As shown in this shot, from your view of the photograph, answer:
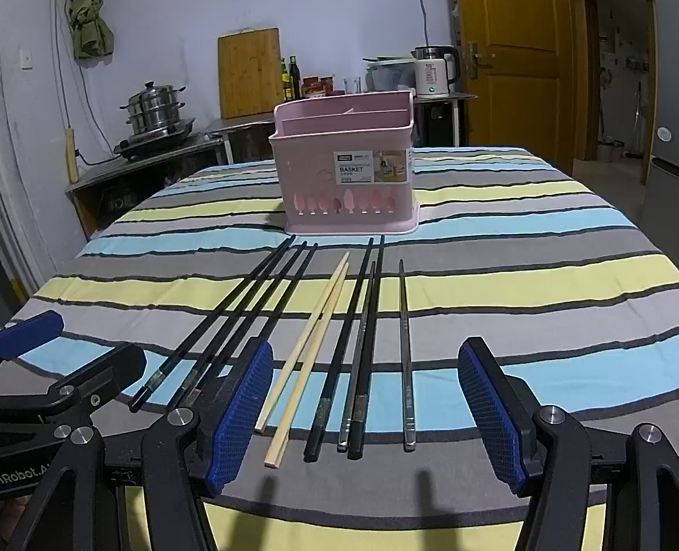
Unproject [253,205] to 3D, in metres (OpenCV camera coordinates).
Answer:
(-0.120, -0.096, 0.483)

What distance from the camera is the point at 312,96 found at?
61.69 inches

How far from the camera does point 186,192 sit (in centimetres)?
58.1

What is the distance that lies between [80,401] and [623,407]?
261 millimetres

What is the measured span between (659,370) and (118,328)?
423 millimetres

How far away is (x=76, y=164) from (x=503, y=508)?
1.685 m

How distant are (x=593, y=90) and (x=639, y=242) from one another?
337.1cm

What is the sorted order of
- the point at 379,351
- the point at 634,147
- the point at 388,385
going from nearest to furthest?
the point at 388,385
the point at 379,351
the point at 634,147

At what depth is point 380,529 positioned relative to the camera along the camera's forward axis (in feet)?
0.428

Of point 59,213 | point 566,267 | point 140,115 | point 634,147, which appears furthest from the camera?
point 634,147

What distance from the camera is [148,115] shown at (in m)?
1.253

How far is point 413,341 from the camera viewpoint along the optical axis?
232 mm

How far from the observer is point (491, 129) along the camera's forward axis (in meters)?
1.593

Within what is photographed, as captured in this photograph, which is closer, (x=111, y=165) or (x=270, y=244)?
(x=270, y=244)

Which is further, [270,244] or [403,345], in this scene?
[270,244]

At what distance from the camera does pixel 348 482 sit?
155 mm

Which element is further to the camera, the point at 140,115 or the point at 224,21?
the point at 224,21

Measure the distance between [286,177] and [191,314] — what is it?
6.70 inches

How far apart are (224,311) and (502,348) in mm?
215

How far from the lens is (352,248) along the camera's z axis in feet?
1.139

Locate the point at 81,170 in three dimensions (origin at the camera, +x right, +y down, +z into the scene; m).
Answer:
(-1.181, -0.451, 1.270)

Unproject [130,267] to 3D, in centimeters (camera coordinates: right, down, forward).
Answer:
(-25.2, -0.6, 38.0)

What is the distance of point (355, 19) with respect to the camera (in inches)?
59.04
